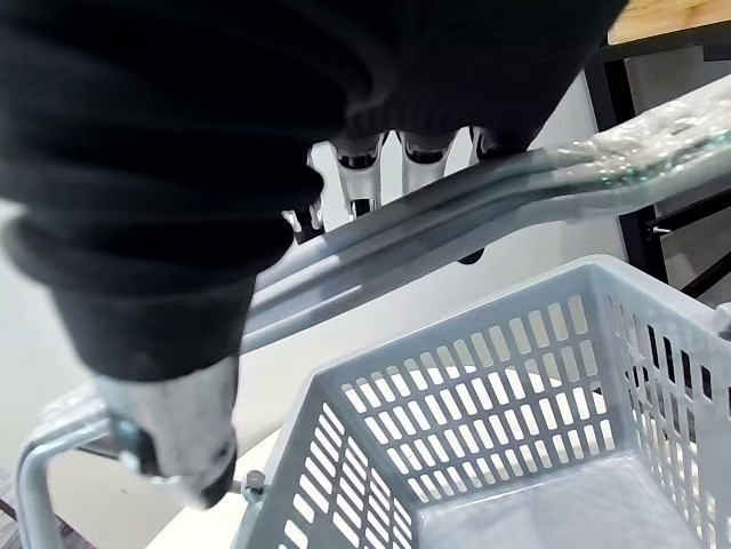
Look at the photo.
The spot at pixel (383, 95) lies at roughly 6.3 centimeters from the camera.
The 3D distance between the spot at pixel (716, 464) and the spot at pixel (280, 455) comes to 24.6 centimeters.
The spot at pixel (383, 95) and the spot at pixel (390, 278) are 4.6 centimeters apart.
The vector from the spot at pixel (591, 159) to the spot at pixel (330, 299) has a length of 7.1 centimeters.
